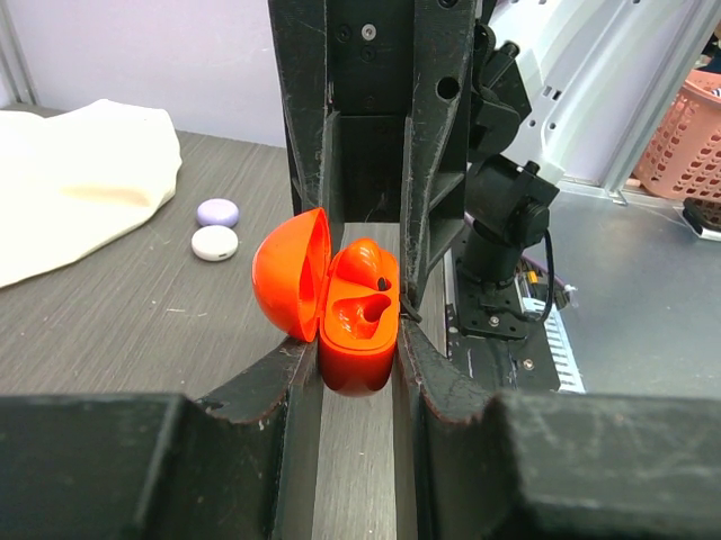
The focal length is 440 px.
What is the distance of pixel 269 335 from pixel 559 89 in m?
0.341

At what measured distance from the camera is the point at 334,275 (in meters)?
0.127

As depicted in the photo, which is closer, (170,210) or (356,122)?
(356,122)

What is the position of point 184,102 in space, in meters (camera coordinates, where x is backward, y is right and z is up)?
(-0.725, -0.292, 0.279)

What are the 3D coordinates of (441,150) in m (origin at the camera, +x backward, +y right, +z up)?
(-0.152, 0.028, 0.042)

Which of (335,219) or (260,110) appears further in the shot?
(260,110)

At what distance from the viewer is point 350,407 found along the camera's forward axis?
14.48 inches

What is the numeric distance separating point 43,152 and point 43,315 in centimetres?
19.3

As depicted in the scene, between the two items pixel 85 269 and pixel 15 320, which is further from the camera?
pixel 85 269

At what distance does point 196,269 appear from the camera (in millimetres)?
470

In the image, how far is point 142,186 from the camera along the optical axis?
1.657 ft

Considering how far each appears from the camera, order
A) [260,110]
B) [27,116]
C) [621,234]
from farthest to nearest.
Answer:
[260,110], [621,234], [27,116]

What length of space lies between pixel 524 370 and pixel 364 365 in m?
0.354

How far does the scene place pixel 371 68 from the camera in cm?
17.0

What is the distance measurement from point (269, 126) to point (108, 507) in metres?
0.759

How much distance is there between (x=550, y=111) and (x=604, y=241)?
0.308m

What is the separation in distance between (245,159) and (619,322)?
0.547 metres

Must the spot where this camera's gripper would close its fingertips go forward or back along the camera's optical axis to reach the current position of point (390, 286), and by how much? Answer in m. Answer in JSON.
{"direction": "back", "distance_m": 0.024}

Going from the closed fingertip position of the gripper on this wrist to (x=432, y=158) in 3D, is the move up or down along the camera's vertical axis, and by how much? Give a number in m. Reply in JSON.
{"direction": "up", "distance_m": 0.056}

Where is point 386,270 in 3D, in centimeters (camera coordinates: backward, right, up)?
(-12.9, 0.8, 0.0)

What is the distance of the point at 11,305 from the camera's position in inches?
15.82

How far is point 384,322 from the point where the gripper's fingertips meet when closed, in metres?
0.036

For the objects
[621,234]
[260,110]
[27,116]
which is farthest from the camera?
[260,110]

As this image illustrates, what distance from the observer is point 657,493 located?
3.0 centimetres

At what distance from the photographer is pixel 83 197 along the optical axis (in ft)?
1.561

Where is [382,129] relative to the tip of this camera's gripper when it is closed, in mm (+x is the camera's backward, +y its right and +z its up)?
(-33, 11, 76)

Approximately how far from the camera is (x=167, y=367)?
0.374 m
